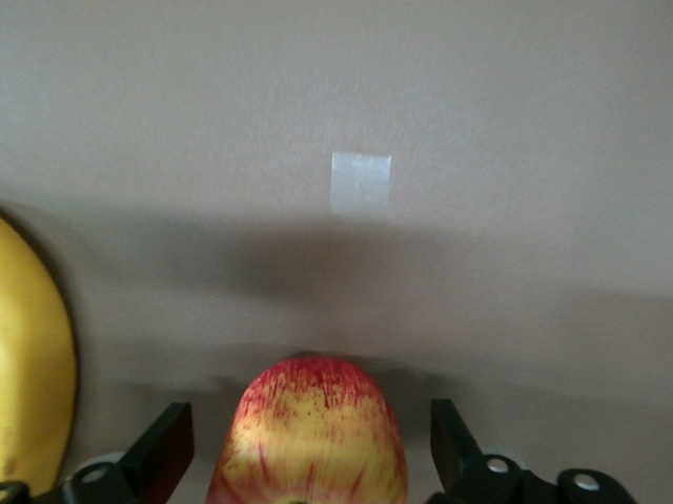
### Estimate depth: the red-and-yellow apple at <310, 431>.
Depth: 12.1 cm.

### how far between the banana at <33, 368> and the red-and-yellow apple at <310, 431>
About 10.7 cm, straight-line.

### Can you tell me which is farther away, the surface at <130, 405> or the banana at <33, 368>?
That's the surface at <130, 405>.

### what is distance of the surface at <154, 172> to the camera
It's about 16.3 cm away.

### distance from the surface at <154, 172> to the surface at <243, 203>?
3.8 cm or so.

